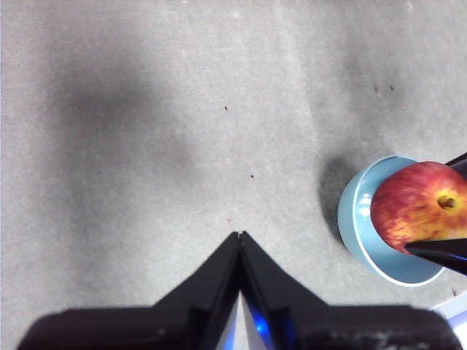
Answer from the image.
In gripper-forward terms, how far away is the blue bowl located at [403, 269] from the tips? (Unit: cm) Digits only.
16.0
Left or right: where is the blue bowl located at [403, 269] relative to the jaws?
right
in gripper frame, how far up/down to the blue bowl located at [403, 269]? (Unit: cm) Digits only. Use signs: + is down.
12.4
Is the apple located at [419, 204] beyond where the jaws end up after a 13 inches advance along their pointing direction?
no
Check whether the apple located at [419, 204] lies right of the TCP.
yes
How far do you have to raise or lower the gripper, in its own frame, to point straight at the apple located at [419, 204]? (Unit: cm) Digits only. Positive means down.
4.4
